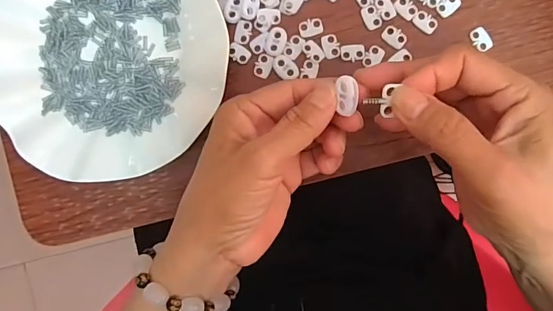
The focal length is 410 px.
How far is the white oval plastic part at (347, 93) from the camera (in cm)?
22.6
